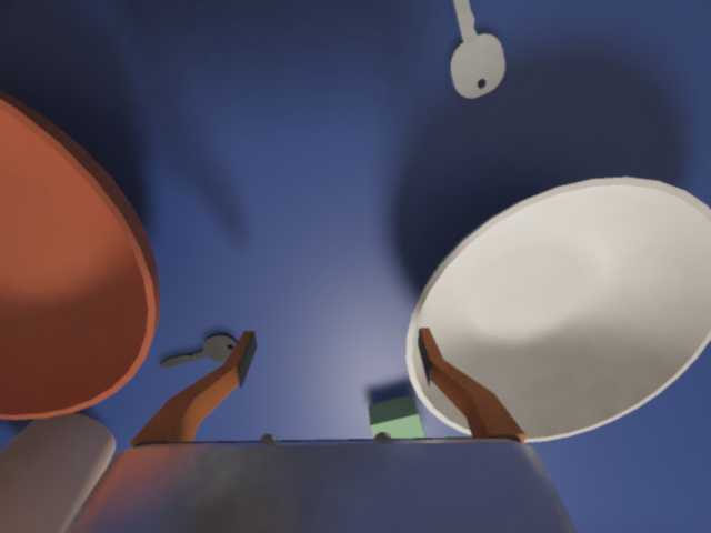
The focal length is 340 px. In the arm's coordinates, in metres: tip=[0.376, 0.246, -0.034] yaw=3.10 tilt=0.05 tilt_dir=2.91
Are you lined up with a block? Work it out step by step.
Block: at (397, 418)
Where the gripper would land: (336, 296)
Offset right in the picture: about 0.036 m
Offset up in the picture: about -0.087 m
Picture right, in the arm's axes = (cos(yaw), sin(yaw)) = (cos(3.10), sin(3.10)) = (-0.999, 0.042)
Picture up, in the arm's axes = (-sin(yaw), cos(yaw)) = (-0.042, -0.999)
Move = offset right * picture right + offset up * picture up = 0.036 * (-0.999, 0.042) + (-0.087) * (-0.042, -0.999) = (-0.032, 0.088) m
New position = tip + move = (0.376, 0.246) + (-0.032, 0.088) = (0.344, 0.334) m
Length of the move = sqrt((-0.032)^2 + 0.088^2) = 0.094 m
Lined up (within 0.02 m)? 0.094 >= 0.02, so no
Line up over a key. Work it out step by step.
Key: at (211, 350)
Where the gripper would land: (336, 296)
Offset right in the picture: about -0.078 m
Offset up in the picture: about -0.032 m
Picture right, in the arm's axes = (cos(yaw), sin(yaw)) = (cos(3.10), sin(3.10)) = (-0.999, 0.042)
Picture up, in the arm's axes = (-sin(yaw), cos(yaw)) = (-0.042, -0.999)
Move = offset right * picture right + offset up * picture up = -0.078 * (-0.999, 0.042) + (-0.032) * (-0.042, -0.999) = (0.079, 0.029) m
New position = tip + move = (0.376, 0.246) + (0.079, 0.029) = (0.455, 0.275) m
Length of the move = sqrt(0.079^2 + 0.029^2) = 0.084 m
Lined up to begin with (within 0.02 m)? 0.084 >= 0.02, so no
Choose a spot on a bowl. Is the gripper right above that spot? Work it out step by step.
Bowl: at (571, 304)
Where the gripper would land: (336, 296)
Offset right in the picture: about 0.141 m
Offset up in the picture: about -0.011 m
Picture right, in the arm's axes = (cos(yaw), sin(yaw)) = (cos(3.10), sin(3.10)) = (-0.999, 0.042)
Picture up, in the arm's axes = (-sin(yaw), cos(yaw)) = (-0.042, -0.999)
Move = offset right * picture right + offset up * picture up = 0.141 * (-0.999, 0.042) + (-0.011) * (-0.042, -0.999) = (-0.140, 0.017) m
New position = tip + move = (0.376, 0.246) + (-0.140, 0.017) = (0.236, 0.263) m
Length of the move = sqrt((-0.140)^2 + 0.017^2) = 0.141 m
Lined up (within 0.02 m)? 0.141 >= 0.02, so no
